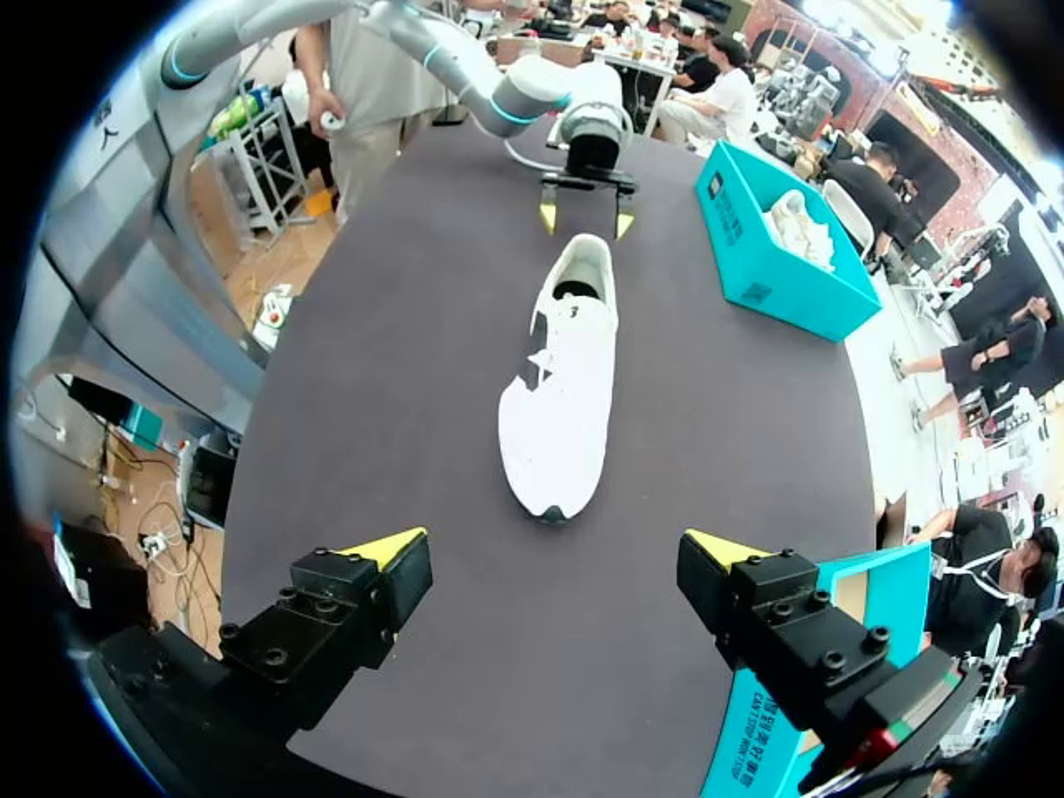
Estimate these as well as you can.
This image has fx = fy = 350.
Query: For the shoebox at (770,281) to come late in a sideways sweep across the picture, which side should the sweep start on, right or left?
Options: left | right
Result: left
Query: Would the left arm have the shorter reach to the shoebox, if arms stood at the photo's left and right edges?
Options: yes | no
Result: no
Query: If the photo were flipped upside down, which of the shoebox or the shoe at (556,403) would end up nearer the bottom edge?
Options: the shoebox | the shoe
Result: the shoebox
